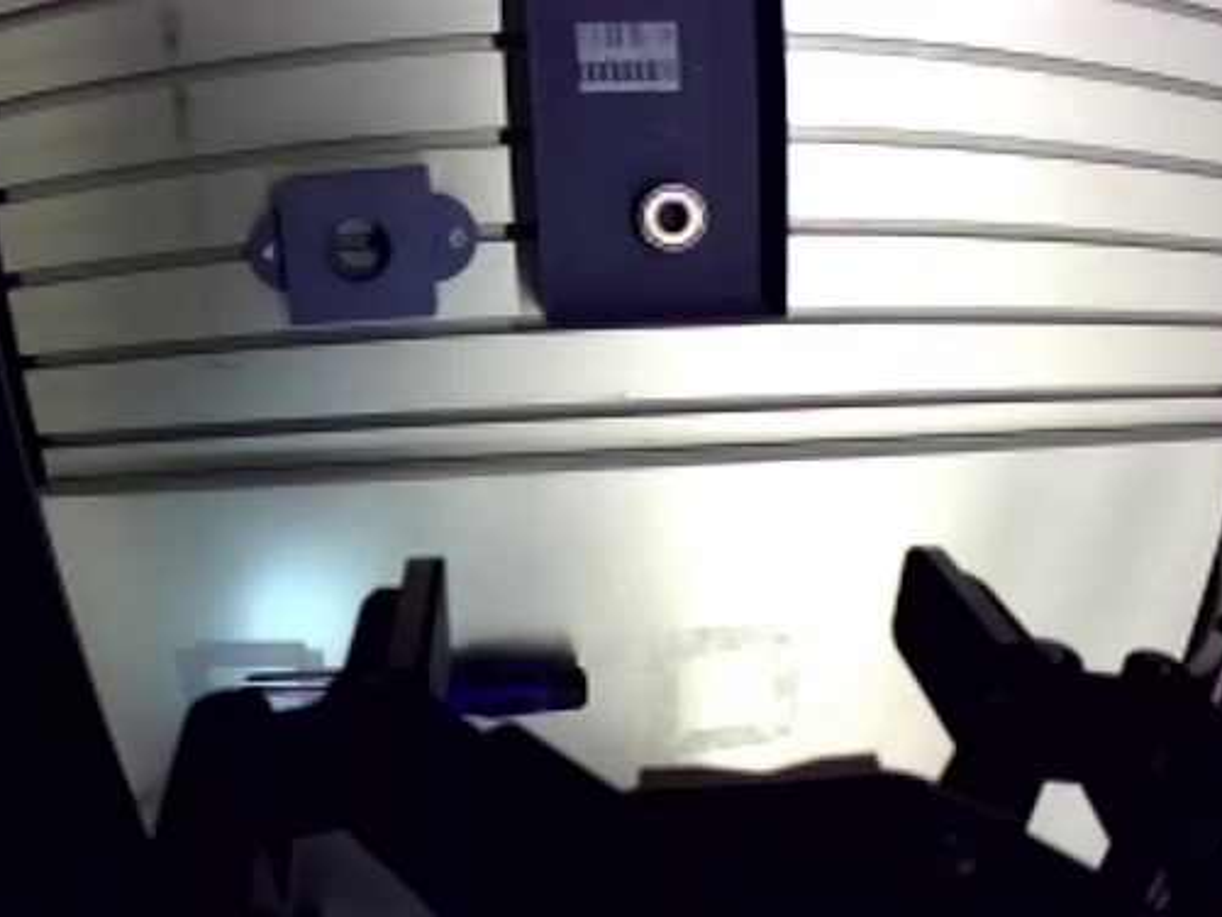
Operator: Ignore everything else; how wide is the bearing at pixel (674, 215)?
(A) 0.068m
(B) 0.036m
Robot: B
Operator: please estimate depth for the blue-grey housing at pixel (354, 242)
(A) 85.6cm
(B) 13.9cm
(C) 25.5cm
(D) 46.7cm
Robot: D
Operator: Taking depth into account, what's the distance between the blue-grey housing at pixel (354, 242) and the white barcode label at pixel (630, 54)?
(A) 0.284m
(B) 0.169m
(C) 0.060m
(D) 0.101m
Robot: B
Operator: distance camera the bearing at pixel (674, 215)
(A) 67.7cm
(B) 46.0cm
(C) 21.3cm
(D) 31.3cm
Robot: B
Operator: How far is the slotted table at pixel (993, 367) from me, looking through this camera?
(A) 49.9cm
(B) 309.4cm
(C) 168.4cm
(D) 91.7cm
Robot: A
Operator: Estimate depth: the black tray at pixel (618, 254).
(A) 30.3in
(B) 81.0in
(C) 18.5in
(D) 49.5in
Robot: C
